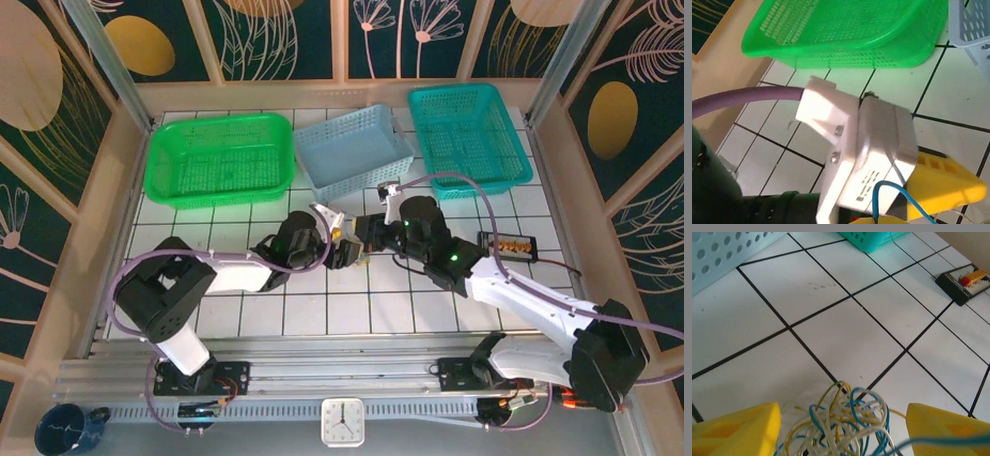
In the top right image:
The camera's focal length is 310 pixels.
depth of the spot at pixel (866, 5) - 54.1 centimetres
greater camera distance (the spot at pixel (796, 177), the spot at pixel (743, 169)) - the spot at pixel (743, 169)
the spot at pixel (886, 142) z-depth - 13.2 centimetres
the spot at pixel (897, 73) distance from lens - 41.6 centimetres
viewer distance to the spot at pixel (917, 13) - 30.6 centimetres
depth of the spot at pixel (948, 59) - 36.9 centimetres
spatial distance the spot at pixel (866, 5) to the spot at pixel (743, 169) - 35.1 centimetres
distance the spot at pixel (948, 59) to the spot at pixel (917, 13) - 9.1 centimetres
